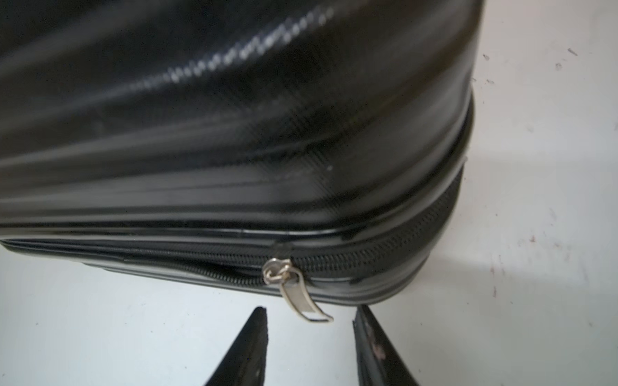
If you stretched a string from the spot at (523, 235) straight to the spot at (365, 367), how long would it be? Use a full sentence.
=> The 3D distance between the spot at (523, 235) and the spot at (365, 367) comes to 16.8 centimetres.
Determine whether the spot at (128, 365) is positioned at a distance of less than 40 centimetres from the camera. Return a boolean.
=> True
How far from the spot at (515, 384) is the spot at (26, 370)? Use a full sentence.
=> Taking depth into account, the spot at (26, 370) and the spot at (515, 384) are 41.9 centimetres apart.
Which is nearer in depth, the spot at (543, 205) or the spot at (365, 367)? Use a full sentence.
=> Checking the spot at (543, 205) against the spot at (365, 367), the one with less depth is the spot at (365, 367).
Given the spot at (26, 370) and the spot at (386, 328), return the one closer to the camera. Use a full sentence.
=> Of the spot at (26, 370) and the spot at (386, 328), the one in front from the camera's view is the spot at (386, 328).
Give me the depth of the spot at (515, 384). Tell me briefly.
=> The spot at (515, 384) sits 13.3 centimetres from the camera.
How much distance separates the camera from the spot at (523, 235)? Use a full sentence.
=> The z-distance from the camera to the spot at (523, 235) is 16.7 centimetres.
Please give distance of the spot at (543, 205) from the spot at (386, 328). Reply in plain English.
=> Straight-line distance, the spot at (543, 205) to the spot at (386, 328): 14.0 centimetres.
